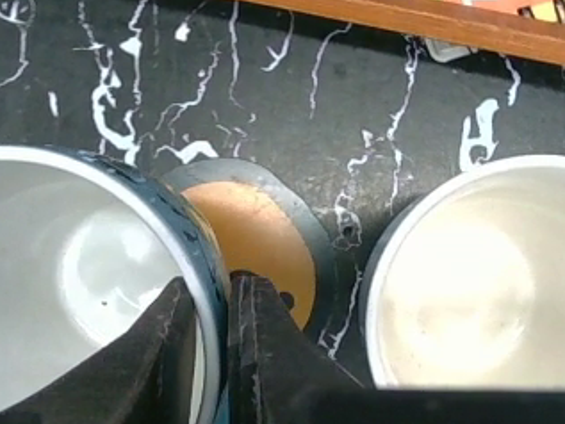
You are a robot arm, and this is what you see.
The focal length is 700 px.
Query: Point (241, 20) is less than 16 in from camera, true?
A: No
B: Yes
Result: B
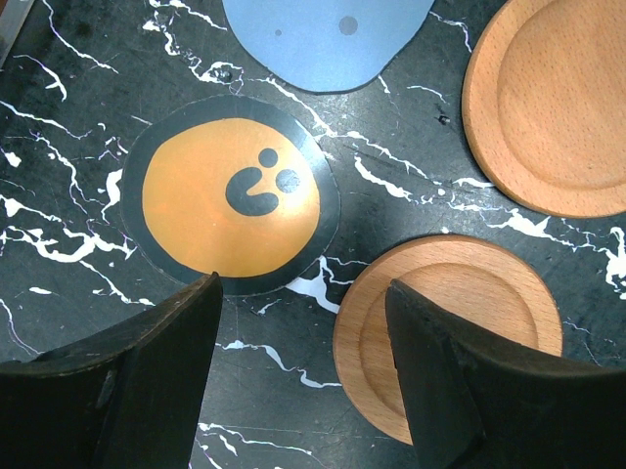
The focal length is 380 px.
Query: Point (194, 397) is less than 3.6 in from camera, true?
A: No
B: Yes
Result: A
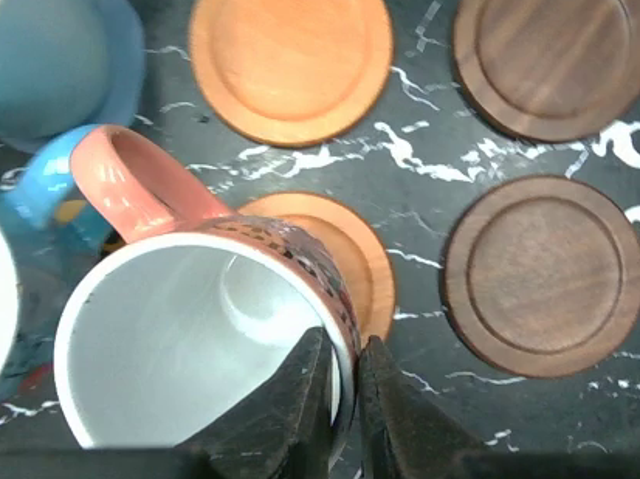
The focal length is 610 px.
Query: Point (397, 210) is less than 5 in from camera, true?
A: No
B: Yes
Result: A
